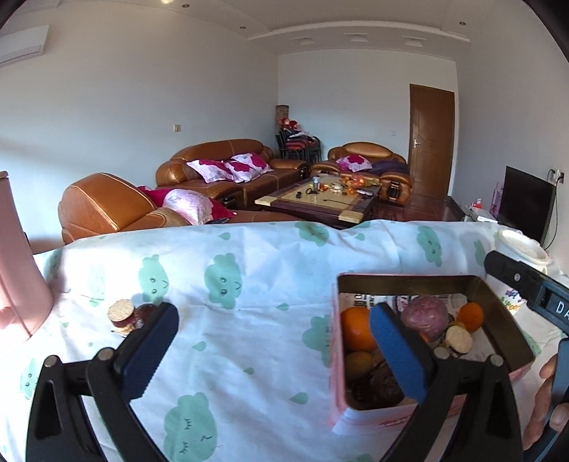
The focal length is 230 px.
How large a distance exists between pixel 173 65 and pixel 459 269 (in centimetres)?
320.8

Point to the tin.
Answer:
[506,312]

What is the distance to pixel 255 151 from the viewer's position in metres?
3.399

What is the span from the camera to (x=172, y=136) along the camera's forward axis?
239.6cm

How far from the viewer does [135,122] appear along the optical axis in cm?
189.1

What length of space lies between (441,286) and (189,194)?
4.454 feet

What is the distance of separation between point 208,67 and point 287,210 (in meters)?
2.634

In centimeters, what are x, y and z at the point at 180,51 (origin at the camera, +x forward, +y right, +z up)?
(204.7, -128.7, 233.2)

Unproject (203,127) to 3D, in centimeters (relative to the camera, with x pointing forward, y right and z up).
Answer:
(280.2, -109.2, 142.8)

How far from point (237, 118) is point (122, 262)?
366.8 cm

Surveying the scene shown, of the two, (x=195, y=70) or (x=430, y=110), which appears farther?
(x=430, y=110)

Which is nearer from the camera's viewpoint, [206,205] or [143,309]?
[143,309]

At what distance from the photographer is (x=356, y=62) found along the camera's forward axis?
3.365m

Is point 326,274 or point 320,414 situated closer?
point 320,414

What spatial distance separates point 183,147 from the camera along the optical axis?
2.591 metres

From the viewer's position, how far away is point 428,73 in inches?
112.19

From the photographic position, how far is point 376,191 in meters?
2.074

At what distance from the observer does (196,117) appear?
2.653 meters
